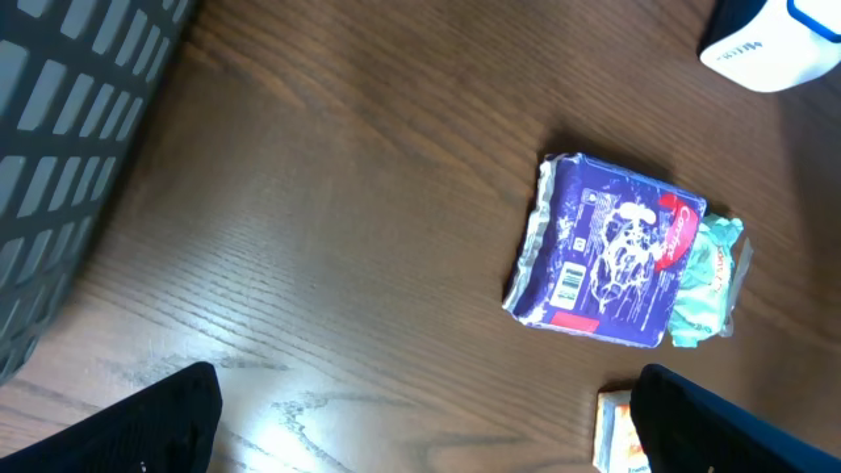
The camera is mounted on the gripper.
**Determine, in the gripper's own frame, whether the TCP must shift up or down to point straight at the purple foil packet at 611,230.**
down

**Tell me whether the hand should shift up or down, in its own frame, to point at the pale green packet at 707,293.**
down

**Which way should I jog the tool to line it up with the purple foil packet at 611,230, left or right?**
right

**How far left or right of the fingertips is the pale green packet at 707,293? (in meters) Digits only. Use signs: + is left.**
-0.234

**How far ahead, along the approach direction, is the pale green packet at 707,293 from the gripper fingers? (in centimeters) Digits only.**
22.3

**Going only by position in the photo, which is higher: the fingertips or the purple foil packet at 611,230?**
the purple foil packet at 611,230

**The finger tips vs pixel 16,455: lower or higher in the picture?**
higher

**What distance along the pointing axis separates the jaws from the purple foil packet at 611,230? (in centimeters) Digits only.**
20.3

